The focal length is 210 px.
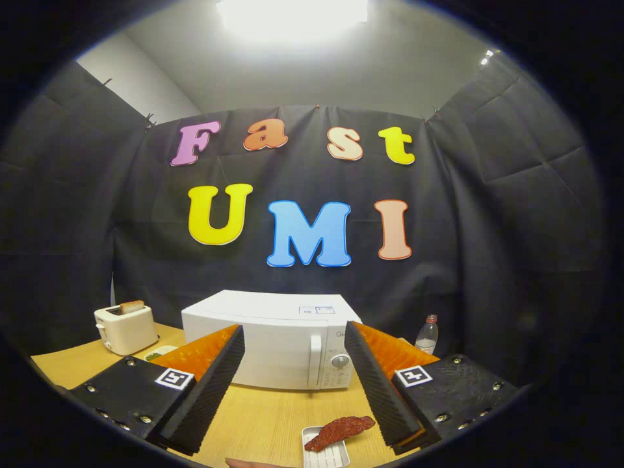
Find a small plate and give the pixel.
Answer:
[160, 351]

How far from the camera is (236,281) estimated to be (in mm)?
816

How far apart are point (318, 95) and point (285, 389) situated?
2.63m

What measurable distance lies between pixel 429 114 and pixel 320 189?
1.03m

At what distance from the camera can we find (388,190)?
36.36 inches

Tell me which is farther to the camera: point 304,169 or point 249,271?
point 304,169

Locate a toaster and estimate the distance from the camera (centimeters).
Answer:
(127, 328), 40.1 centimeters

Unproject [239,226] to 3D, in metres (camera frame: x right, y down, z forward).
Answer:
(-0.305, -0.038, 0.864)

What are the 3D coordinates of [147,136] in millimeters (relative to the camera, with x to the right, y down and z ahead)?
(-1078, -781, 957)

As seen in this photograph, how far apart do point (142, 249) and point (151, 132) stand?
3.072ft

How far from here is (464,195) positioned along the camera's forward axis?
2.519 ft

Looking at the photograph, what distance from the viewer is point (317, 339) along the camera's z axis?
1.247 feet

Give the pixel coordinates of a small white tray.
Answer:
(329,453)

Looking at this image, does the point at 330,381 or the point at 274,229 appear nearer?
the point at 330,381

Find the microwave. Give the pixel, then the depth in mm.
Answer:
(275,348), 382 mm

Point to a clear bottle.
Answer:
[427, 334]

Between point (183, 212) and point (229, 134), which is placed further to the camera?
point (229, 134)

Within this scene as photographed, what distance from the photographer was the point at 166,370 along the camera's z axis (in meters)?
0.06

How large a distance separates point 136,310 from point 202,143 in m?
0.99

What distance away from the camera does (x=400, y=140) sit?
0.99 metres

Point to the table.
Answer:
(262,422)

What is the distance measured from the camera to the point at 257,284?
2.678 feet

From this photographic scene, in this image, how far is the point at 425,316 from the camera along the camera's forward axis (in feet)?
2.54
